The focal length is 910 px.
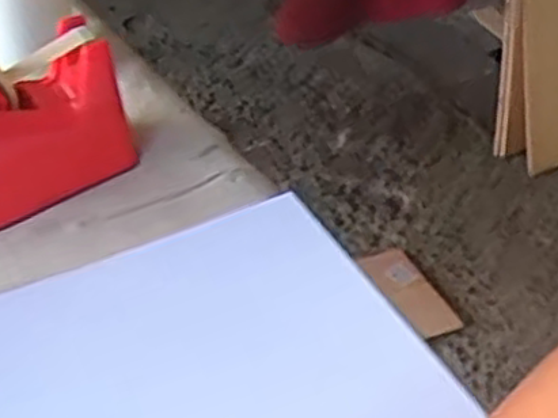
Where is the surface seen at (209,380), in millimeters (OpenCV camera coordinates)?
(-39, 98, 515)

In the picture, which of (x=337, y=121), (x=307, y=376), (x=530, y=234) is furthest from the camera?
(x=337, y=121)

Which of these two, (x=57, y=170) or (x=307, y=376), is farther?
(x=57, y=170)

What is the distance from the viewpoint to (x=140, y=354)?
521 mm

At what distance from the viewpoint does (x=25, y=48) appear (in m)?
0.774

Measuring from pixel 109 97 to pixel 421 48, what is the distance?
1742 mm

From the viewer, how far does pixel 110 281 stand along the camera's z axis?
556 mm

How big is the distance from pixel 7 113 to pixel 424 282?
114.1 cm

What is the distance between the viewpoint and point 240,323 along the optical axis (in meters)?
0.535

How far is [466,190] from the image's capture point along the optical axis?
1.828m

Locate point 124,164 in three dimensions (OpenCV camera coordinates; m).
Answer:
(-0.109, -0.031, 0.637)

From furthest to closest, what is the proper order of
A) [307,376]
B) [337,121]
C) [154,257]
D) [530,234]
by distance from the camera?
[337,121] > [530,234] > [154,257] > [307,376]

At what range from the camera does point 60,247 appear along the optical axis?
58.3 cm

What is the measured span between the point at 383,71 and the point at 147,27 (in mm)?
614

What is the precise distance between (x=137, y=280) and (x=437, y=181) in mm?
1357

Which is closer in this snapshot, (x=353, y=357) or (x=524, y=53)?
(x=353, y=357)

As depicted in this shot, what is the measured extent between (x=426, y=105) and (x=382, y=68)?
0.195 metres

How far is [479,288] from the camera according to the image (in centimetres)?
161.5

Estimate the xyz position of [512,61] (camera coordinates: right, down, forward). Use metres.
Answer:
(0.457, -0.288, 1.779)

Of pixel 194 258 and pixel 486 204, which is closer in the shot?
pixel 194 258

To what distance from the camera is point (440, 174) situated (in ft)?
6.121

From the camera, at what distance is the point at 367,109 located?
6.741 ft
